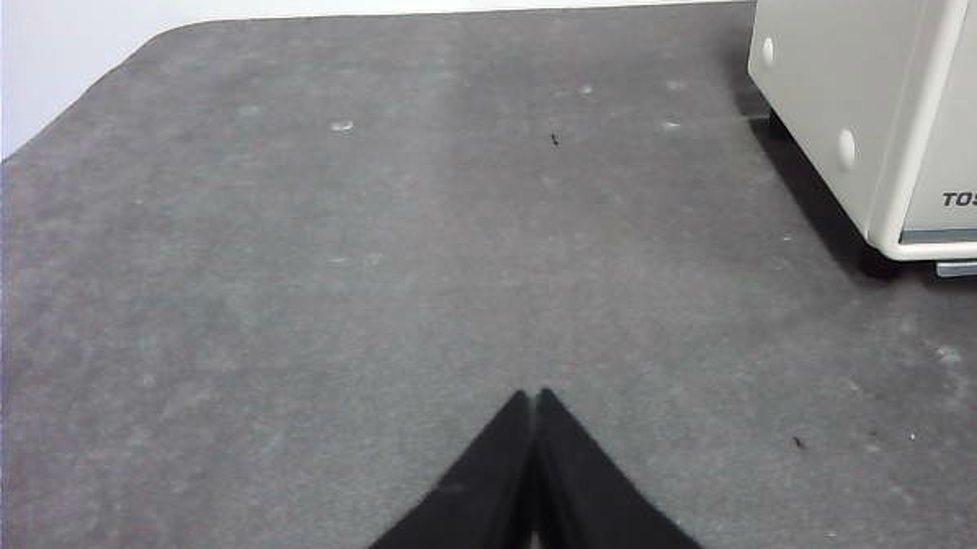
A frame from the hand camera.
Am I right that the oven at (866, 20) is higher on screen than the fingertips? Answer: yes
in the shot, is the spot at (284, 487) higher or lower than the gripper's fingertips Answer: lower
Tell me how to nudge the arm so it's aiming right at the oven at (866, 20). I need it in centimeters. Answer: 13.7 right, then 4.5 up
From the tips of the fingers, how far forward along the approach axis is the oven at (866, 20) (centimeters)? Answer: 21.6
